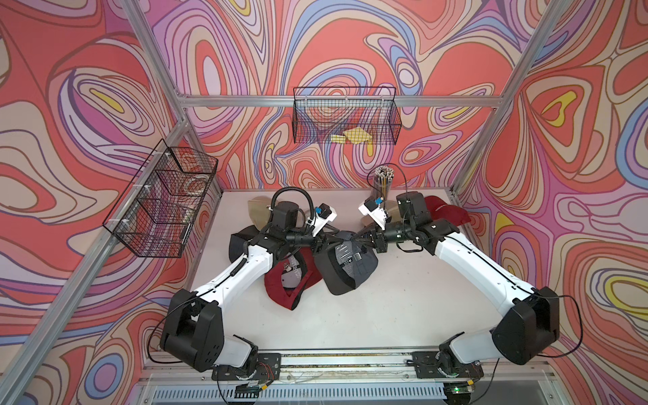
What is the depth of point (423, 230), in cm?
57.9
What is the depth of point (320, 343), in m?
0.787
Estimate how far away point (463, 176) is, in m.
1.185
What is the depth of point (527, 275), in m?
0.825
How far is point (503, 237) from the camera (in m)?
0.934
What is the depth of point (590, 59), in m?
0.622
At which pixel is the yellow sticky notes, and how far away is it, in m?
(356, 135), 0.925 m
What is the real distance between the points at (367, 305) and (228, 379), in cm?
48.8
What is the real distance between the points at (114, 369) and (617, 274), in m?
1.261
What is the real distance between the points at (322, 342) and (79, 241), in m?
0.703
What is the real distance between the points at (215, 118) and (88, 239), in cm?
59.9
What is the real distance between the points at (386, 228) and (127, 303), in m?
0.762
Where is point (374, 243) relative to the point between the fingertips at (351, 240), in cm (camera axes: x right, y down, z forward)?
6.0, 0.5, -3.5
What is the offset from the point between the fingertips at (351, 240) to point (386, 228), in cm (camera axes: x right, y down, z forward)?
8.9, -3.8, -6.0
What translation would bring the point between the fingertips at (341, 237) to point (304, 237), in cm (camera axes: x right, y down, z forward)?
-10.8, -0.7, -7.0
